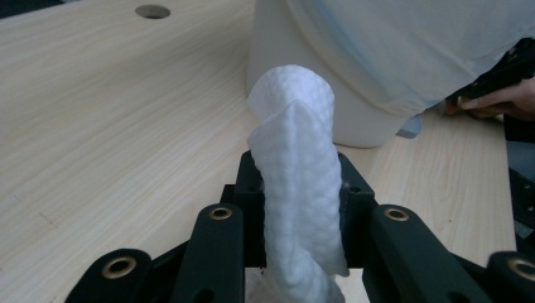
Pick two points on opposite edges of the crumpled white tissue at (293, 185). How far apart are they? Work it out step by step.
True size ≈ 2.2 cm
Edge pixels: (264, 189), (341, 181)
Size in the image = √((341 − 264)² + (189 − 181)²) = 77 px
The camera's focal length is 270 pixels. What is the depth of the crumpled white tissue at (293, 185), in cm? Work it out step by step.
Distance from the camera = focal length × true size / size in the image = 270 × 2.2 / 77 = 7.7 cm
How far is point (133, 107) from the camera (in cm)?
27.1
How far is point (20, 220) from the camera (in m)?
0.185
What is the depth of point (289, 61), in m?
0.236
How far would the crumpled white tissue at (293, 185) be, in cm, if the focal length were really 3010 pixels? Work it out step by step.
Distance from the camera = focal length × true size / size in the image = 3010 × 2.2 / 77 = 86.0 cm
